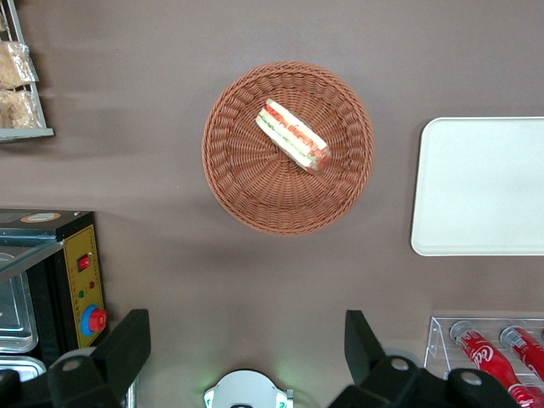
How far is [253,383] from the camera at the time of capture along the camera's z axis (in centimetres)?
69.6

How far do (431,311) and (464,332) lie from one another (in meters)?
0.07

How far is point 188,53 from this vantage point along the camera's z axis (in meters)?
0.58

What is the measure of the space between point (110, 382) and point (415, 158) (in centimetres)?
61.5

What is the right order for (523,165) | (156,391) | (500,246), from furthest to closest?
(156,391) > (500,246) > (523,165)

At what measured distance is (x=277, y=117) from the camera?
0.54 m

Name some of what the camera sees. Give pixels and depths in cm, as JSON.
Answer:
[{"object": "basket", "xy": [247, 195], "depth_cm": 62.7}, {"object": "tray", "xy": [477, 188], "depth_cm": 62.4}, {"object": "sandwich", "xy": [292, 136], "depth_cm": 51.3}]

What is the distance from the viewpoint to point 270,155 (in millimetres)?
609

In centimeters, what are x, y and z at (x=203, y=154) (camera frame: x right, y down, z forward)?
(-11.7, -8.4, 57.1)

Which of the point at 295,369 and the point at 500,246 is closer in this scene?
the point at 500,246

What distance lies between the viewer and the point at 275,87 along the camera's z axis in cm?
57.7

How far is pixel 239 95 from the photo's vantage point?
0.56 metres

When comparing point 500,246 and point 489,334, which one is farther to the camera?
point 489,334

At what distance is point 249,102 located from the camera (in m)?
0.58

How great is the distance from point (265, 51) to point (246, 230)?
330mm

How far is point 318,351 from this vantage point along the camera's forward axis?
28.48 inches

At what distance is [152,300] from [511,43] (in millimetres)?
829

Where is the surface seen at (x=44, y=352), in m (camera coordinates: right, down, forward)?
(-0.408, 0.267, 0.594)
